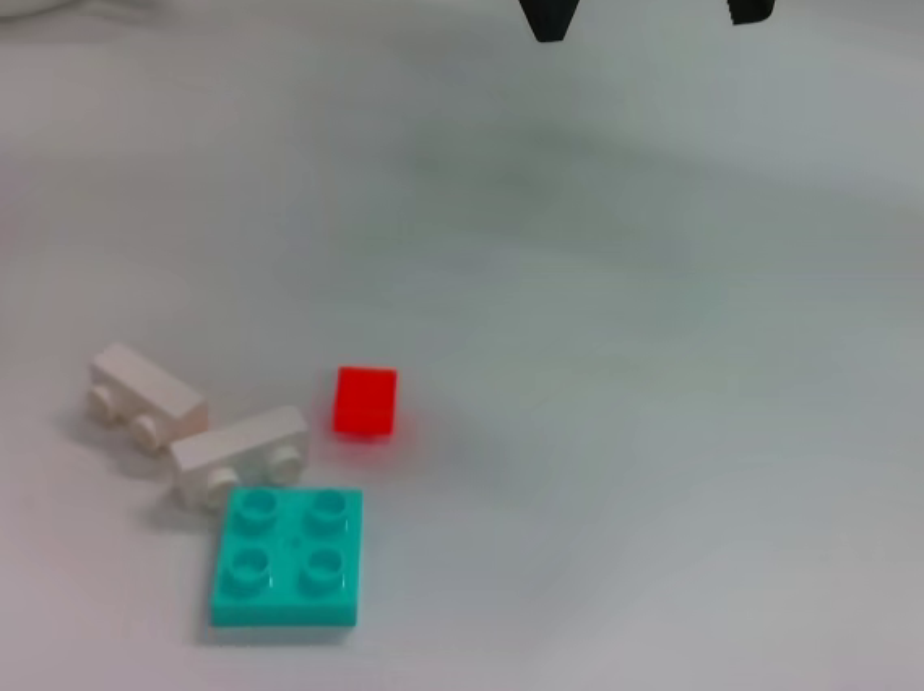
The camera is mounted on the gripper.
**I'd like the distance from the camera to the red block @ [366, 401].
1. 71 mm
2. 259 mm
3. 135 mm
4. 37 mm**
2. 259 mm

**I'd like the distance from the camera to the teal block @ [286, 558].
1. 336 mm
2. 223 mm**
2. 223 mm

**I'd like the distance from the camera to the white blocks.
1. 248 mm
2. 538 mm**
1. 248 mm

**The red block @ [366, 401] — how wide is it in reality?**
17 mm

